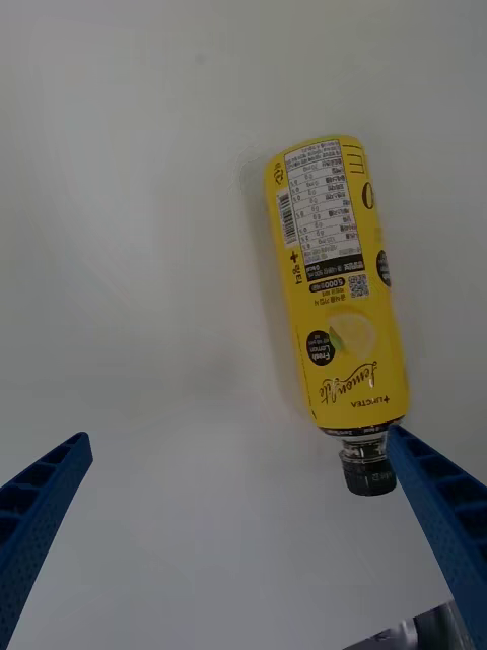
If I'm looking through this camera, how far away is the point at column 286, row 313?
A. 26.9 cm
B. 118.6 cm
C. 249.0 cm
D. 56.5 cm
A.
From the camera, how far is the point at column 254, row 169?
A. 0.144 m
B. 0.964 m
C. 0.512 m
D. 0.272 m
D.
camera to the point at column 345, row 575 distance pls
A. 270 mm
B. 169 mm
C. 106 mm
A.
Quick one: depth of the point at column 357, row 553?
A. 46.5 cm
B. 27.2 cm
B.
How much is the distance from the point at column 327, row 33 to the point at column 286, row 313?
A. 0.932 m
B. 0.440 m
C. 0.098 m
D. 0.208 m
D.
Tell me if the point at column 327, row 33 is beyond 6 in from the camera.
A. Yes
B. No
A.
